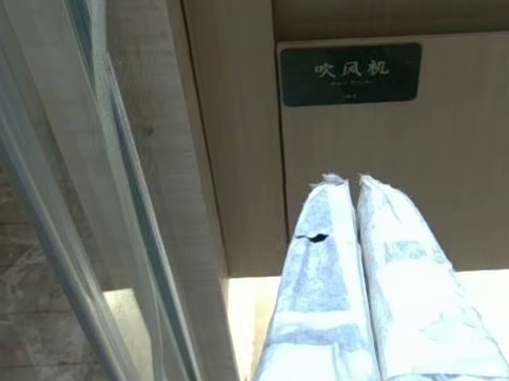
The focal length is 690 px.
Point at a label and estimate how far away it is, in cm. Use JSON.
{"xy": [350, 73], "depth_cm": 49.1}
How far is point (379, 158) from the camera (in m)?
0.557
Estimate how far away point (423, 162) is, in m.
0.560
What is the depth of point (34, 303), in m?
0.881
